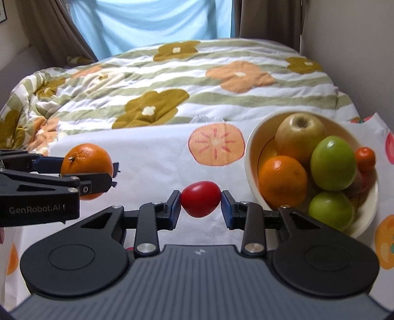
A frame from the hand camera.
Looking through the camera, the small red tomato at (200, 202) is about 12.7 cm away.
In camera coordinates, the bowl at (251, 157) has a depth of 20.7 cm.
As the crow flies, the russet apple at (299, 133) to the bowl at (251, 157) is 6.4 cm.
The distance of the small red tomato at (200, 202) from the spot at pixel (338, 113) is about 68.5 cm.
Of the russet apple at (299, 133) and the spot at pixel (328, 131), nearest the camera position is the russet apple at (299, 133).
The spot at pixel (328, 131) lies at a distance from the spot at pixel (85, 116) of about 85.4 cm.
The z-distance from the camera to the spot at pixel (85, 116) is 69.4 cm.
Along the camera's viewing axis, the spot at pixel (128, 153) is 26.9 cm out.
